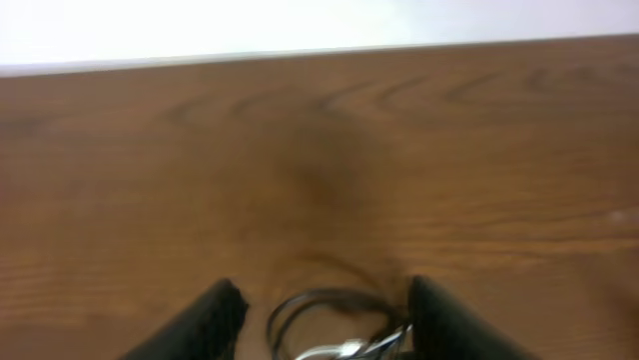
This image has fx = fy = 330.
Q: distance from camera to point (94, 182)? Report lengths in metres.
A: 0.392 metres
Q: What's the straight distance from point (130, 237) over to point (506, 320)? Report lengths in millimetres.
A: 424 millimetres
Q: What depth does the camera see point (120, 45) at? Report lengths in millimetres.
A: 442 millimetres
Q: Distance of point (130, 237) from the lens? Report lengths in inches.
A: 14.4 inches
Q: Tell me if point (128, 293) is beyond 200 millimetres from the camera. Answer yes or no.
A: yes
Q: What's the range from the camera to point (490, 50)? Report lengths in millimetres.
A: 515 millimetres
